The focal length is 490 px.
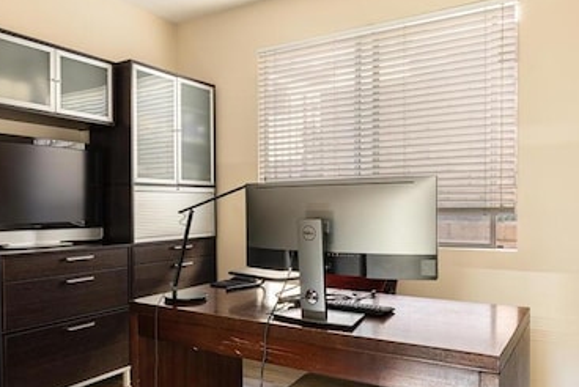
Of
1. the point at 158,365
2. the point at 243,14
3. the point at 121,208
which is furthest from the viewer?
the point at 243,14

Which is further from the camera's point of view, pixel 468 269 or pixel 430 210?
pixel 468 269

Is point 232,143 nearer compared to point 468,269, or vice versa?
point 468,269

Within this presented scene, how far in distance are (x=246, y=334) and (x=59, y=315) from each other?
4.72 ft

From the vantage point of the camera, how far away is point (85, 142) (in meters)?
3.40

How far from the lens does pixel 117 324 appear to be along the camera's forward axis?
2.97 metres

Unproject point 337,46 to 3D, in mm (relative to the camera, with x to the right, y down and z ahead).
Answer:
(323, -993, 3421)

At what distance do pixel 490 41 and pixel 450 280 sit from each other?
1.40m

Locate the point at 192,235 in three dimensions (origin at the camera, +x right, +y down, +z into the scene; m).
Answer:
(-0.72, 0.31, 3.58)

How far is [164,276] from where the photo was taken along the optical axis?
330 centimetres

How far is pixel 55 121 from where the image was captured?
310 cm

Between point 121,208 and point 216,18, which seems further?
point 216,18

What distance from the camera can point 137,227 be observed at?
3.15 meters

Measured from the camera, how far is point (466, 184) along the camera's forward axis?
294 cm

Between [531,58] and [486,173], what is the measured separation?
653 mm

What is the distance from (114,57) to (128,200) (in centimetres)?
118

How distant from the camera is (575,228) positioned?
2.61m

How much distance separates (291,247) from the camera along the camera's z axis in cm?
182

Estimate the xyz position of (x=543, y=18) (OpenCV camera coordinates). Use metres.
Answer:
(1.36, -0.93, 2.73)

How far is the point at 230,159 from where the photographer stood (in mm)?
3823

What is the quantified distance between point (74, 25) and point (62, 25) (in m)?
0.10

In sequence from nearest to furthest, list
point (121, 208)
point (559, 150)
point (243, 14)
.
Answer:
point (559, 150) → point (121, 208) → point (243, 14)

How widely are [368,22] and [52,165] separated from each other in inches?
86.1
